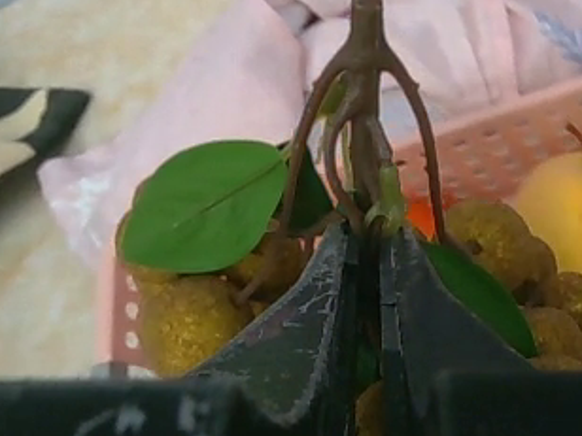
Find the depth of the spot at column 2, row 306. [m]
0.540 m
Find the depth of the spot at column 23, row 344. [m]
0.520 m
Find the depth of the spot at column 511, row 167. [m]
0.325 m
Find the depth of the spot at column 420, row 76. [m]
0.355 m
